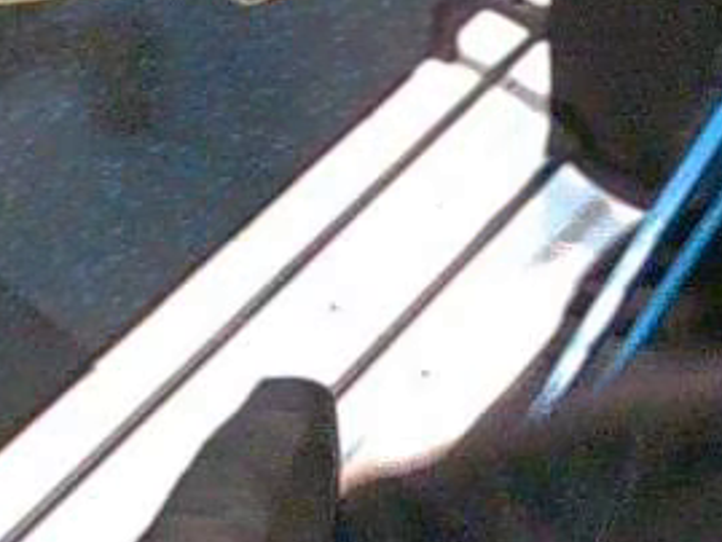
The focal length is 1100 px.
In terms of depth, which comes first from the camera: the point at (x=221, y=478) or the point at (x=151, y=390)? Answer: The closer one is the point at (x=221, y=478).
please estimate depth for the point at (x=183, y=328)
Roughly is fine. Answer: Depth: 1015 millimetres.
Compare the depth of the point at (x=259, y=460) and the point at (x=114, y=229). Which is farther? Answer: The point at (x=114, y=229) is the more distant one.
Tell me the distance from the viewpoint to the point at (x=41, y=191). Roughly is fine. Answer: 1093 millimetres, roughly.
